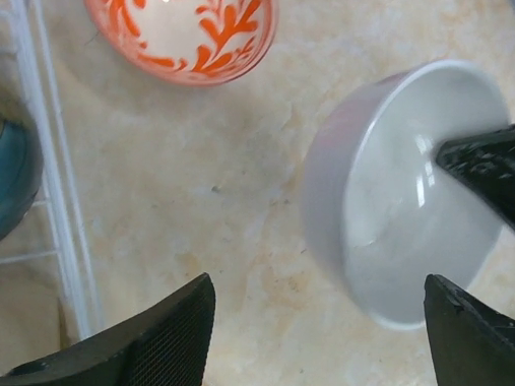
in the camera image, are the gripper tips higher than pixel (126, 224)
no
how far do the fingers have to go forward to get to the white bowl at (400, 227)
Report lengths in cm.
roughly 6.5cm
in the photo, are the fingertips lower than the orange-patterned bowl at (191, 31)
yes
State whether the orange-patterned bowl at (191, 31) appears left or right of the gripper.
left
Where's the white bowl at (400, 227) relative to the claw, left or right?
right
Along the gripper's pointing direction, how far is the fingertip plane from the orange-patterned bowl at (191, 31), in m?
roughly 0.223m
